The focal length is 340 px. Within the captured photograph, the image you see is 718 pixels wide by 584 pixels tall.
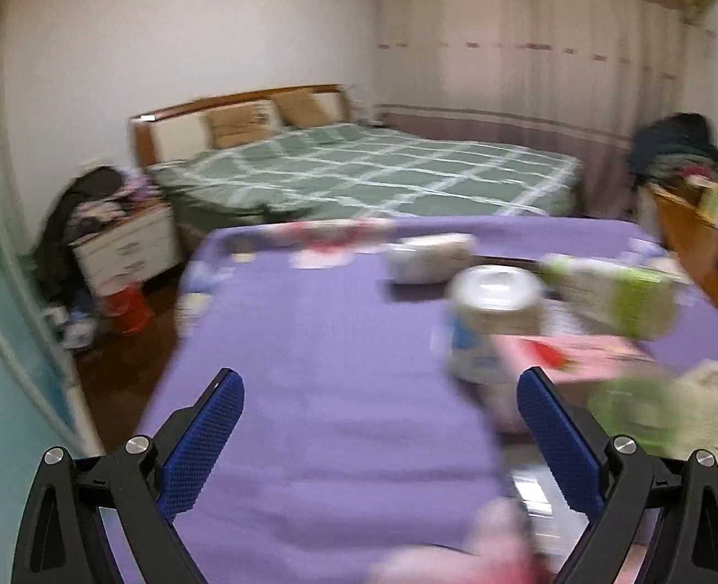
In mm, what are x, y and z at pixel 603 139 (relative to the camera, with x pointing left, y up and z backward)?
(-2007, 1249, -2063)

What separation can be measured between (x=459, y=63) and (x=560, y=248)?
3077mm

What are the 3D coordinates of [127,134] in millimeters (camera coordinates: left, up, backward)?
(1473, 966, -1608)

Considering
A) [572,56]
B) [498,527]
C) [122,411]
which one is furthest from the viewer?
[572,56]

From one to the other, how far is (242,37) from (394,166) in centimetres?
169.6

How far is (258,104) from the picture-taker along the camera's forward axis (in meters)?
2.164

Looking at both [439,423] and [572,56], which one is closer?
[439,423]

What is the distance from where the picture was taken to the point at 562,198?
1182mm

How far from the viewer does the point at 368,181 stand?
1339mm

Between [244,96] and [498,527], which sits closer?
[498,527]

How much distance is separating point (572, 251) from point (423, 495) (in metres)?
0.357

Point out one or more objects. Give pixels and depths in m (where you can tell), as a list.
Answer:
- nightstand [125, 248]: 1.497 m
- white pill bottle [425, 254]: 0.318 m
- purple flowered table [324, 359]: 0.263 m
- paper leaflet [710, 414]
- pink carton [572, 359]: 0.173 m
- green checked bed [368, 171]: 1.509 m

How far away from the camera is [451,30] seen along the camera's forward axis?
2.416 metres

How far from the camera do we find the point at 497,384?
19.5 cm

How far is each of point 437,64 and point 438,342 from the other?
334.7cm

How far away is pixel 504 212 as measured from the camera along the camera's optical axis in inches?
37.21

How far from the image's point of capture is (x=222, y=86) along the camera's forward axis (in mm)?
1976

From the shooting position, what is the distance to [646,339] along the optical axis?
6.96 inches
